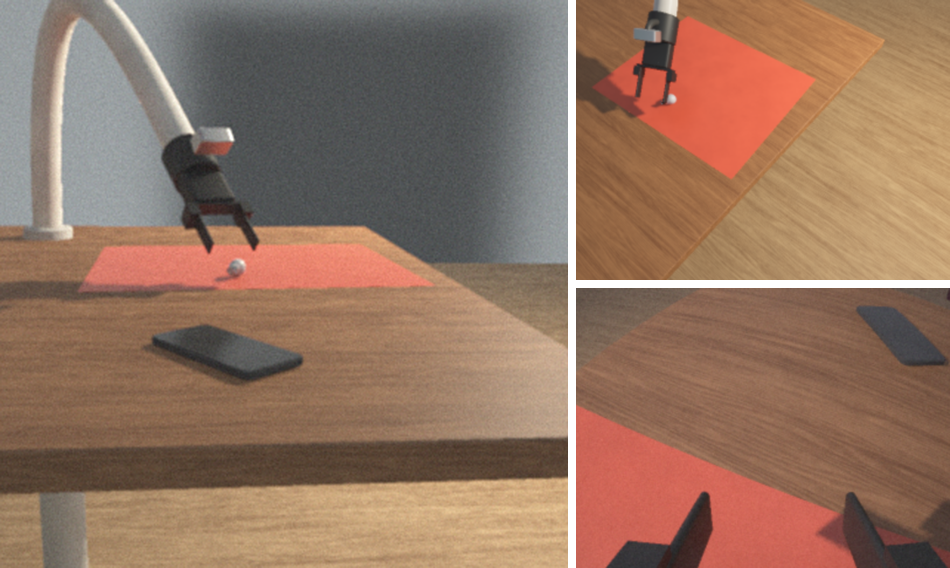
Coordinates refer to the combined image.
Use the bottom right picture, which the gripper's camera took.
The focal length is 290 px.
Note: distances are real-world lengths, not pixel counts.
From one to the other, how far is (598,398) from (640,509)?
0.488 ft

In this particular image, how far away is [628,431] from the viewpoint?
0.236 metres

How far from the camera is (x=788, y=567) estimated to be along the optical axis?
159mm

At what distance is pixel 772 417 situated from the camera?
0.792 feet

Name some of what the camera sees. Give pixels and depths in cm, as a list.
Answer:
- phone (901, 336): 32.2 cm

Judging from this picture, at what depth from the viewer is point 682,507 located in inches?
7.38

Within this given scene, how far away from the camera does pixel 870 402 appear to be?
9.93 inches

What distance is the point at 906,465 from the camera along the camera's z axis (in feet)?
0.674

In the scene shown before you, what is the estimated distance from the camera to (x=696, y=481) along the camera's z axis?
7.92 inches

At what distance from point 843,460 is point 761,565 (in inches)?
3.87

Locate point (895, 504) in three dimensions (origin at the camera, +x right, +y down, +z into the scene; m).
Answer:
(0.093, 0.053, 0.184)

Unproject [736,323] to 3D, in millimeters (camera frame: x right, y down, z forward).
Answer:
(-34, -135, 355)

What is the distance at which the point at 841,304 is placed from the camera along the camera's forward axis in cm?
39.6

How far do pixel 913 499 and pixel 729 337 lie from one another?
0.854 feet
